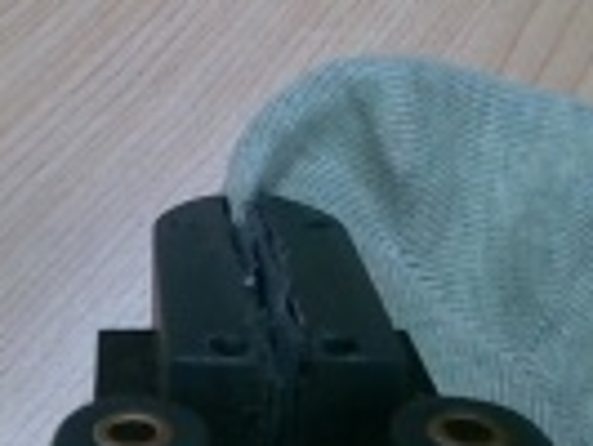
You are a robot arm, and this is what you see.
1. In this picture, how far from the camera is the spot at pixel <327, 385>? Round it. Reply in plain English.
8 centimetres, roughly.
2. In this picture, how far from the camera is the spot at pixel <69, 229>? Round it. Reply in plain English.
18 centimetres, roughly.
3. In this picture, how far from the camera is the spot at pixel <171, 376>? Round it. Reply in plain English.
8 centimetres, roughly.
